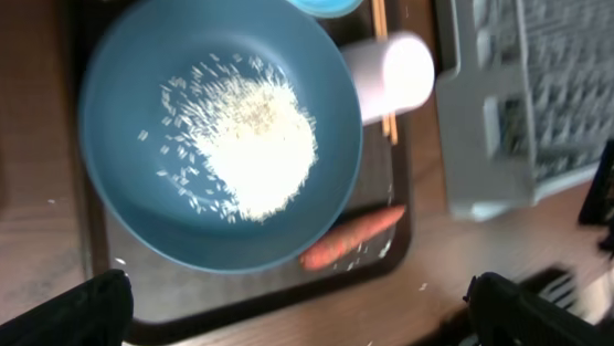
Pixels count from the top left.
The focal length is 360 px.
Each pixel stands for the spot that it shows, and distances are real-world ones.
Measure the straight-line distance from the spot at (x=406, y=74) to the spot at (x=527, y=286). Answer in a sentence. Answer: The Euclidean distance from the spot at (x=406, y=74) to the spot at (x=527, y=286) measures 42.4cm.
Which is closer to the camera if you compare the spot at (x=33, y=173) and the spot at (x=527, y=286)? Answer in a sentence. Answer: Of the spot at (x=33, y=173) and the spot at (x=527, y=286), the one in front from the camera's view is the spot at (x=33, y=173).
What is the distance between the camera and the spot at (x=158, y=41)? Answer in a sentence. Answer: The spot at (x=158, y=41) lies at roughly 24.4cm from the camera.
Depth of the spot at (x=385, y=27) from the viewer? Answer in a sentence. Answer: The spot at (x=385, y=27) lies at roughly 36.9cm from the camera.
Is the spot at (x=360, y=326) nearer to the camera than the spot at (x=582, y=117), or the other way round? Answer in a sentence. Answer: Between the spot at (x=582, y=117) and the spot at (x=360, y=326), the one more in the foreground is the spot at (x=360, y=326).
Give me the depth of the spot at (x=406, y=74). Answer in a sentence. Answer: Along the camera's viewing axis, the spot at (x=406, y=74) is 27.8cm out.
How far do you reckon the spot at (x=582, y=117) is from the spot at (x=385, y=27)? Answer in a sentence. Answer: The spot at (x=582, y=117) and the spot at (x=385, y=27) are 38.0cm apart.
